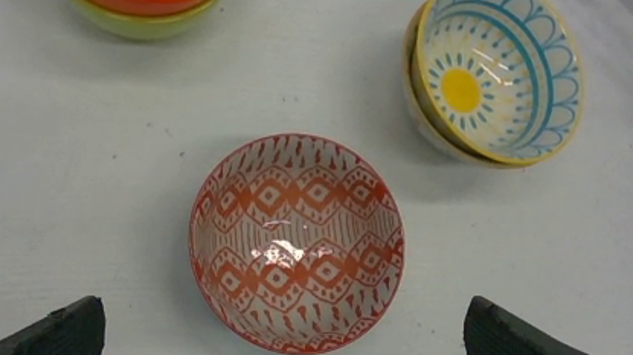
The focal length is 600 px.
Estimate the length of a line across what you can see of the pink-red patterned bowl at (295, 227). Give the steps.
True size ≈ 11.7 cm
Edge pixels: (296, 134), (296, 354)
Apparent size = 354 - 134 = 220 px
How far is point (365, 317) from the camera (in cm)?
31.9
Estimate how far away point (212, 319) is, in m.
0.345
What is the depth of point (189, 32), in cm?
37.5
